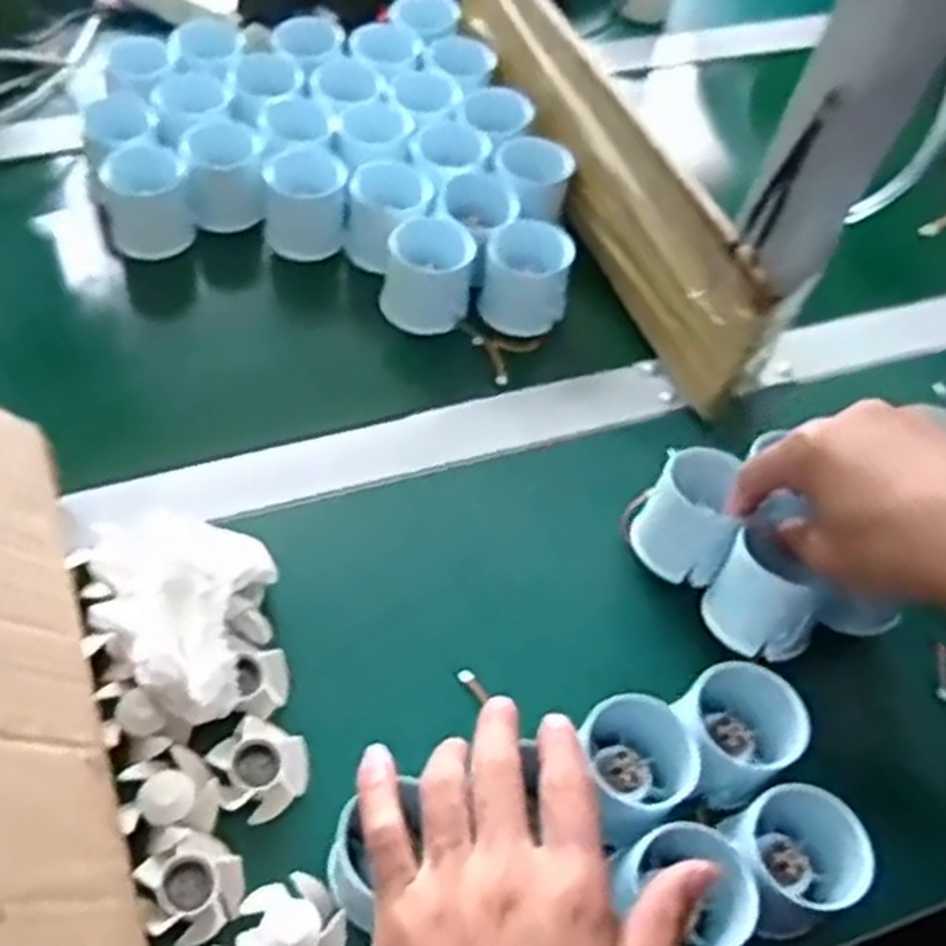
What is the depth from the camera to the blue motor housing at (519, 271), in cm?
63.1
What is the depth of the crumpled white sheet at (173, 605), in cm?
46.5
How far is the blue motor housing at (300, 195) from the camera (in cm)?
65.8
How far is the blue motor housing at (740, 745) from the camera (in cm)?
45.6
